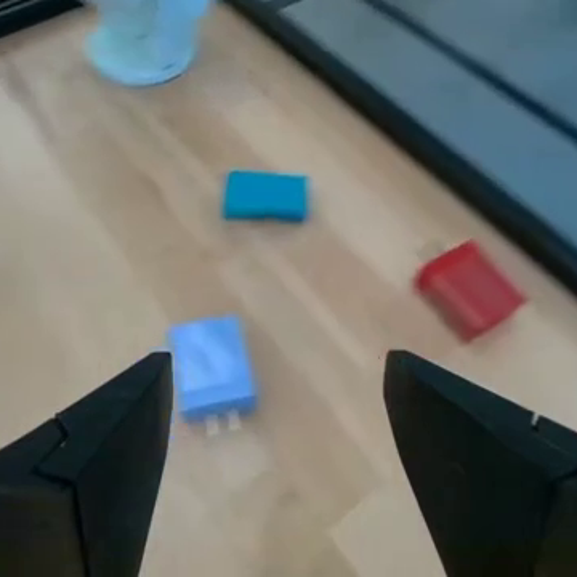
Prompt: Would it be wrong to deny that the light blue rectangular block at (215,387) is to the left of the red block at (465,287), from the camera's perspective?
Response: Yes.

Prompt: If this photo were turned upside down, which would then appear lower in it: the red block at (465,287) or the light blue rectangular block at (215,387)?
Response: The red block.

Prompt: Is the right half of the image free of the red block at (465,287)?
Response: No.

